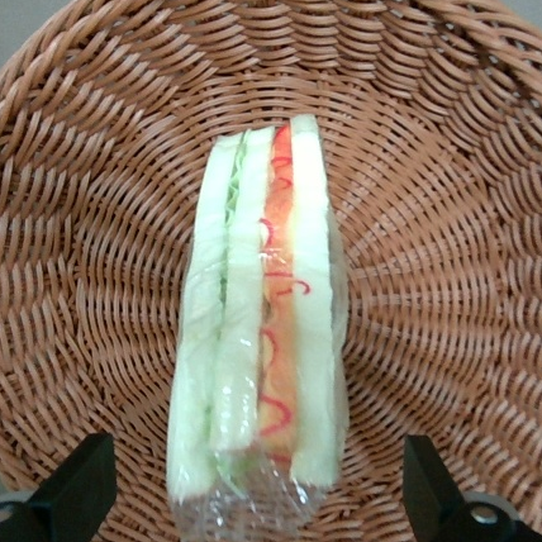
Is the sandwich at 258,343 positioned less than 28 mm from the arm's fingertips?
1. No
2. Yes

1

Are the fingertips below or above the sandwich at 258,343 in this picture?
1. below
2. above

1

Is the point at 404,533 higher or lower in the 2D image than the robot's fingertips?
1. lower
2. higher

1

